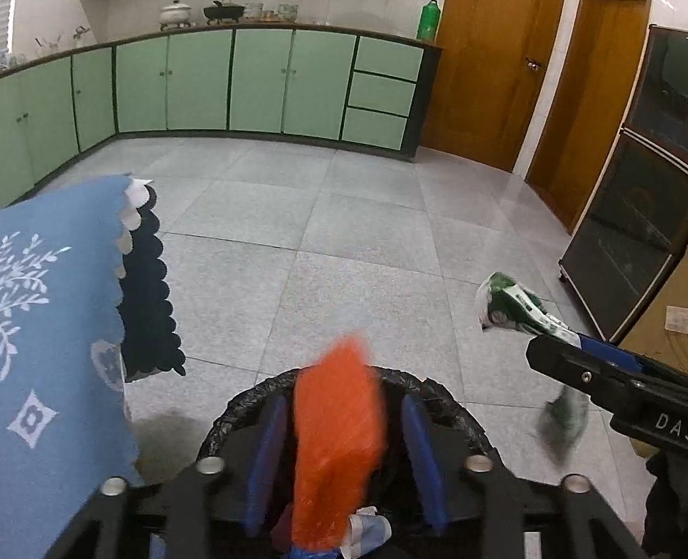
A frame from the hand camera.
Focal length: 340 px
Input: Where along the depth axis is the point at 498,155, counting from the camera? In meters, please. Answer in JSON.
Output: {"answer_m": 2.350}
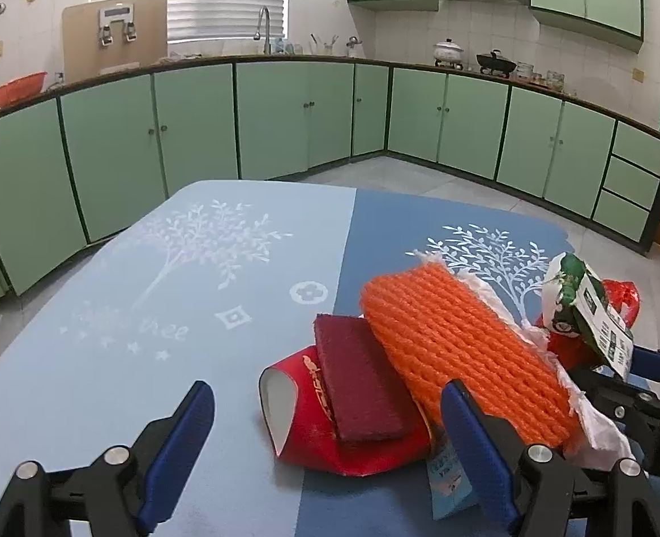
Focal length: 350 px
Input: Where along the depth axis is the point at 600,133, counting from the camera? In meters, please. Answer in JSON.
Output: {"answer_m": 1.459}
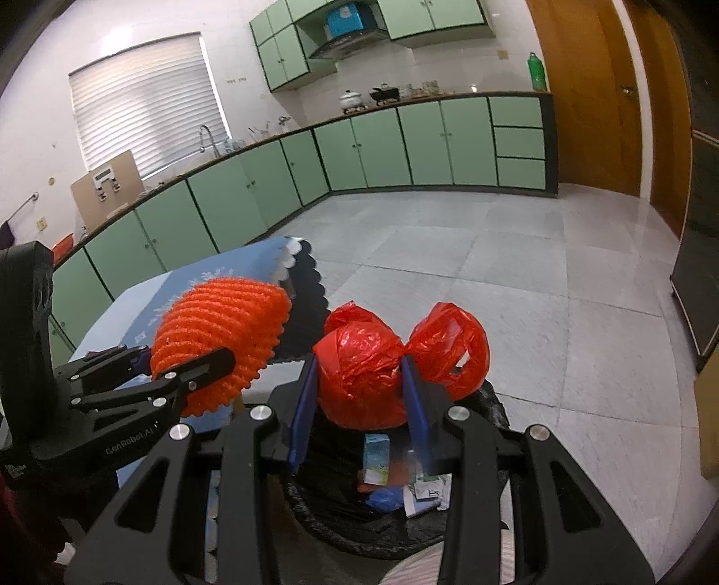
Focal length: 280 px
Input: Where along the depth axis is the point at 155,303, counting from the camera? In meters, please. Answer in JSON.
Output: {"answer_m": 0.445}
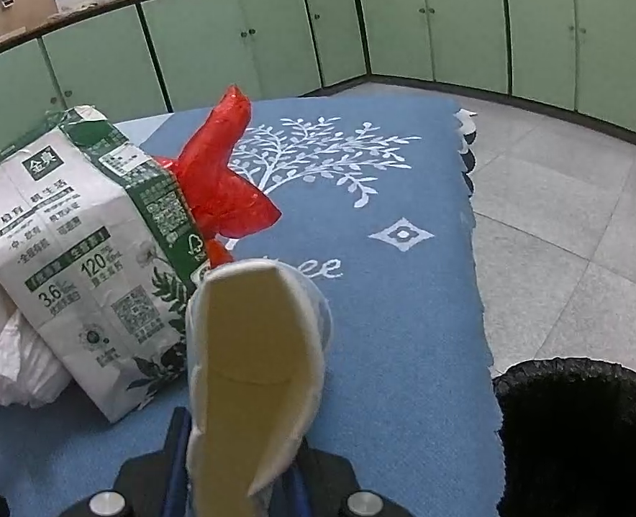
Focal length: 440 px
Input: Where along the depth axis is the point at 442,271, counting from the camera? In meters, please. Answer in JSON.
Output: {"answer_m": 0.201}
